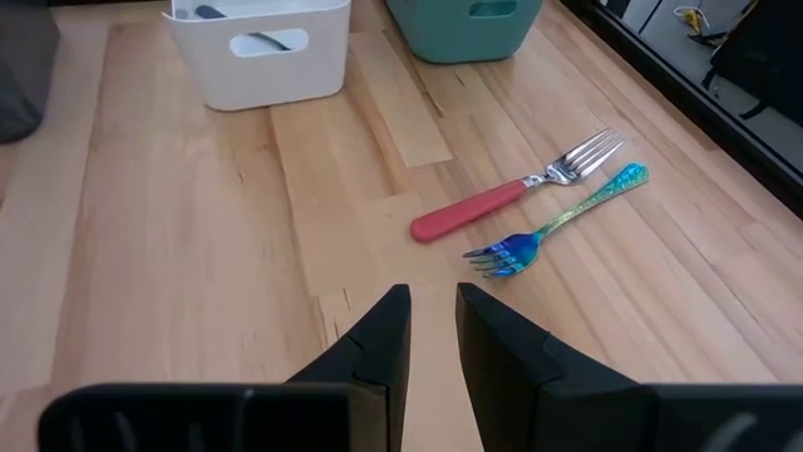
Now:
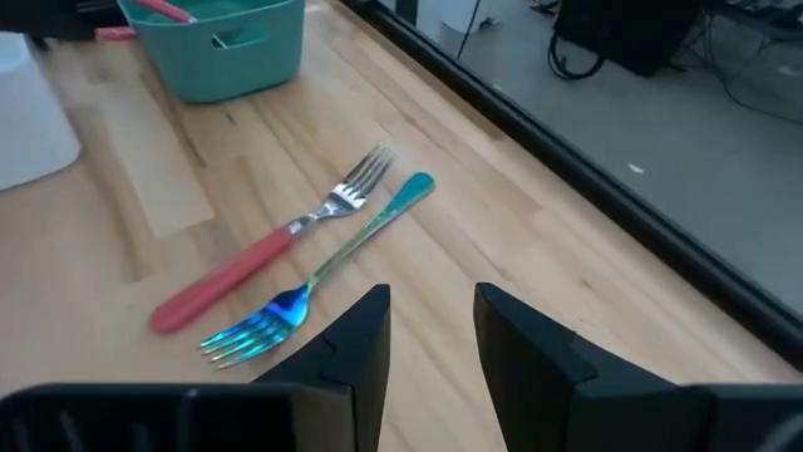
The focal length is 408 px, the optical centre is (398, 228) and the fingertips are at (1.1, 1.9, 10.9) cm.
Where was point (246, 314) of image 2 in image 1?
[486, 244]
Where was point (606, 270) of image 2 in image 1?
out of view
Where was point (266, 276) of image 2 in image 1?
[499, 219]
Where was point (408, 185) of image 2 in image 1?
[623, 172]
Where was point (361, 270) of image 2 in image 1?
[582, 234]
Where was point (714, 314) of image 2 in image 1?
out of view
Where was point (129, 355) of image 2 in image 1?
[393, 254]
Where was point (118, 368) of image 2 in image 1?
[385, 260]
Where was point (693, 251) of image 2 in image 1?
out of view
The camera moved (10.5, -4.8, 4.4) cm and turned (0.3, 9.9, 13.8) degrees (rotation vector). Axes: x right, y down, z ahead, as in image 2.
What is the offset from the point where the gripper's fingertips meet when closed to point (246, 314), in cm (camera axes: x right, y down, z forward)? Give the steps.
Match in image 1: (486, 244)
Lens distortion: small
Corrected for the turn = (486, 244) rotated by (-0.3, -9.9, -13.8) degrees = (416, 233)
Disparity in x = 416 − 246 = 170 px
Pixels from centre = 416 − 398 = 18 px
Depth = (focal length × move right − pixels from centre × move ahead) ÷ disparity = (408 × 10.5 − 18 × 4.4) ÷ 170 = (4284 − 79.2) ÷ 170 = 4204.8 ÷ 170 = 24.7 cm
Right of the camera = (x − centre x) × depth ÷ focal length = (246 − 398) × 24.7 ÷ 408 = -9.2 cm
Down from the camera = (y − centre y) × depth ÷ focal length = (314 − 228) × 24.7 ÷ 408 = 5.2 cm
Offset = (right, down, depth) − fingertips = (-9.2, 5.2, 24.7) − (1.1, 1.9, 10.9) = (-10.3, 3.3, 13.8) cm
Between the fingers? no
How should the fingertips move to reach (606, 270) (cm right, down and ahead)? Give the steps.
Match in image 1: out of view, so can't triangulate
Depth ≈ 28.8 cm
Right of the camera = (x − centre x) × depth ÷ focal length = (606 − 398) × 28.8 ÷ 408 = 14.7 cm
Down from the camera = (y − centre y) × depth ÷ focal length = (270 − 228) × 28.8 ÷ 408 = 3.0 cm
Offset = (right, down, depth) − fingertips = (14.7, 3.0, 28.8) − (1.1, 1.9, 10.9) = (13.6, 1.1, 17.9) cm
Between the fingers? no
